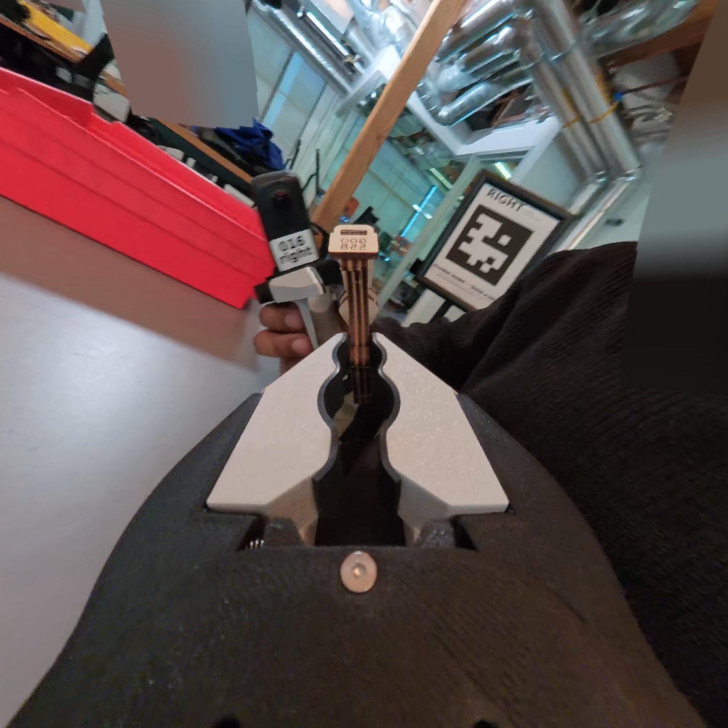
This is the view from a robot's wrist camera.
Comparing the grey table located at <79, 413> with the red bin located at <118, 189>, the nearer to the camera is the grey table.
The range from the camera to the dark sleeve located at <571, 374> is 0.236 m.
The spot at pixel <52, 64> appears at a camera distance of 2.494 m.
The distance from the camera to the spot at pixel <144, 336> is 0.266 m.
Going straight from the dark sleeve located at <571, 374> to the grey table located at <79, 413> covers 0.332 m.
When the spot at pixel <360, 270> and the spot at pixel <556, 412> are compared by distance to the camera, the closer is the spot at pixel <360, 270>.
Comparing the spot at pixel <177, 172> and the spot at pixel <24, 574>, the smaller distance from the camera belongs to the spot at pixel <24, 574>.
